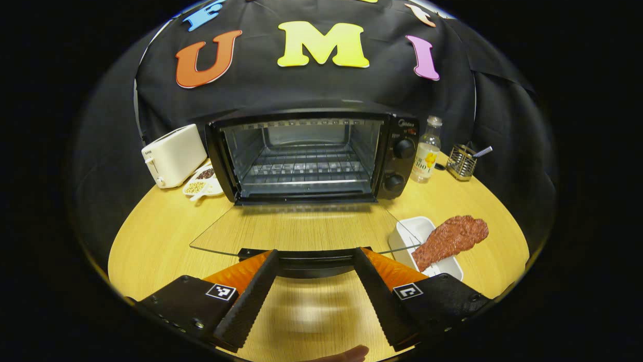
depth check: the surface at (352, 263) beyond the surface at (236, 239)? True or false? False.
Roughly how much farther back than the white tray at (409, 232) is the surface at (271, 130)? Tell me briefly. 199 mm.
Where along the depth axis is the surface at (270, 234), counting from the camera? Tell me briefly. 256 mm, roughly.
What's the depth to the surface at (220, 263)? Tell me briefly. Approximately 194 mm.
